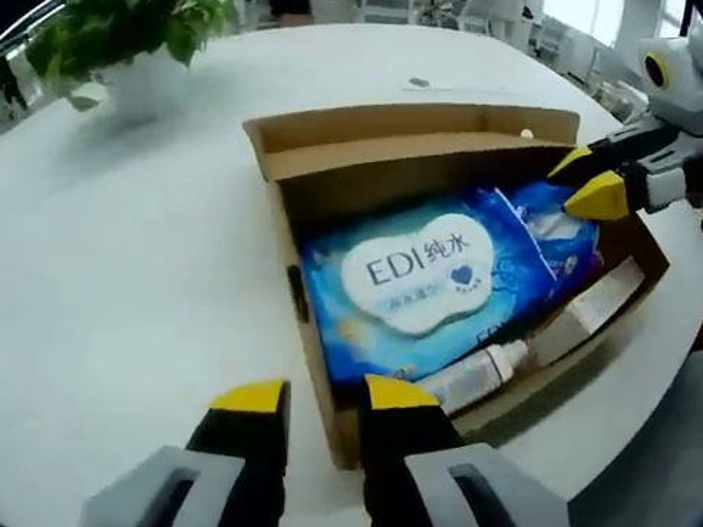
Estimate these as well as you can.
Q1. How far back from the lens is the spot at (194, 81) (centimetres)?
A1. The depth is 48 cm.

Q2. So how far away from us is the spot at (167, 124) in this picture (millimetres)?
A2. Maybe 376 mm.

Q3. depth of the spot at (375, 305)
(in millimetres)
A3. Looks like 188 mm.

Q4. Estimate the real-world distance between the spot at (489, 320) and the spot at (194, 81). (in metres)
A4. Best guess: 0.65 m.

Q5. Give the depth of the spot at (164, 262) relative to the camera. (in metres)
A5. It's about 0.24 m away.

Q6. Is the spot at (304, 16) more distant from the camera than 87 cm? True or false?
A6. true

